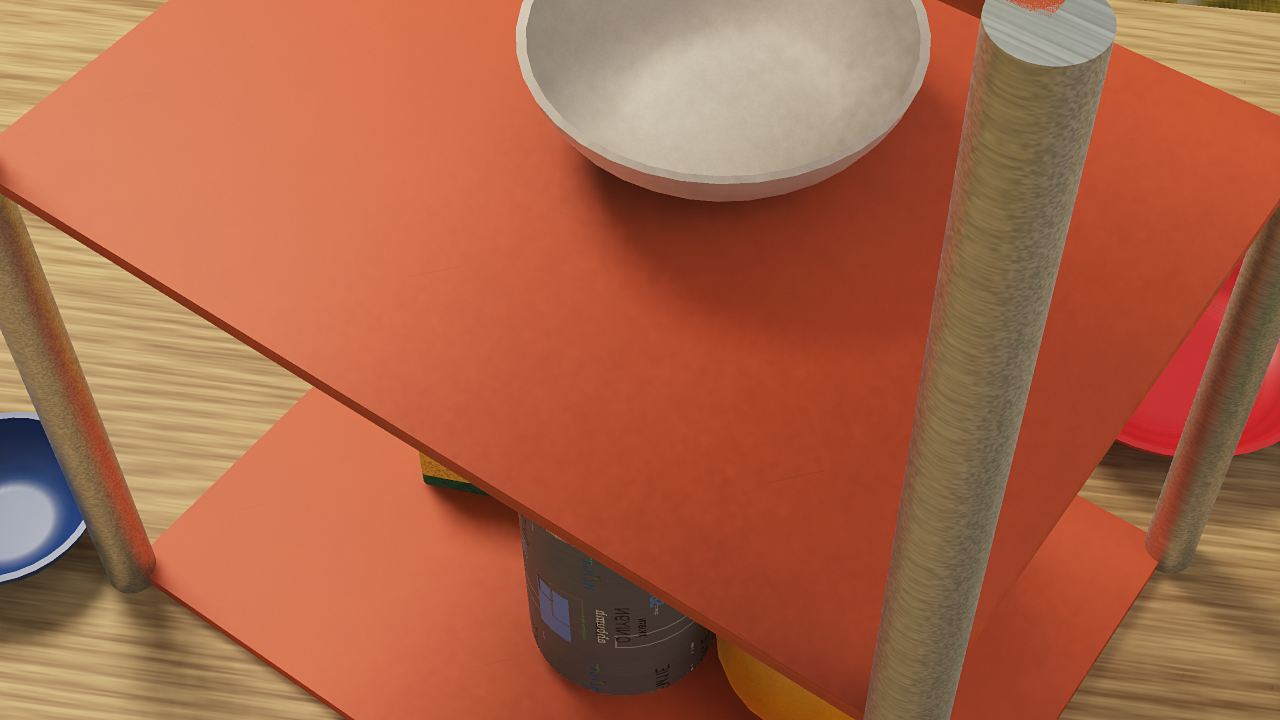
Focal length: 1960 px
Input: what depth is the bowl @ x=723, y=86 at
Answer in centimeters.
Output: 61.1
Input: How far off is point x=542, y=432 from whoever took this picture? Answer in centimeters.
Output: 53.6
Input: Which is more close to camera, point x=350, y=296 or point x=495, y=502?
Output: point x=350, y=296
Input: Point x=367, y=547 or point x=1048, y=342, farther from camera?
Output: point x=367, y=547
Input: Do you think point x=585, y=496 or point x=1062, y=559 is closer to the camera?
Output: point x=585, y=496
